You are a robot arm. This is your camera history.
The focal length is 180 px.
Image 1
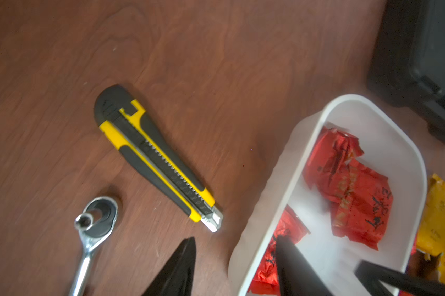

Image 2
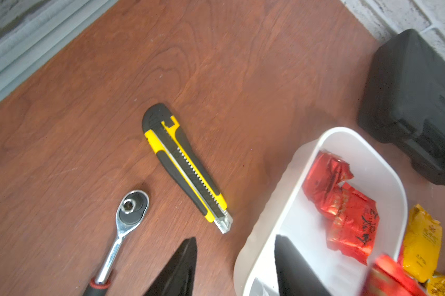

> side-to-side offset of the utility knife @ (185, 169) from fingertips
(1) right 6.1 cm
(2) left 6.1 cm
(2)
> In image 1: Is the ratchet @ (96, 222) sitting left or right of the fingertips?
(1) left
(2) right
(1)
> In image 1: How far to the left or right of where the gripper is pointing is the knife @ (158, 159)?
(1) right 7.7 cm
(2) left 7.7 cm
(2)
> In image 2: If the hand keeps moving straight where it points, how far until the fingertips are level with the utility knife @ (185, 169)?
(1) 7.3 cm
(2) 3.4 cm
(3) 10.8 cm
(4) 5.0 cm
(3)
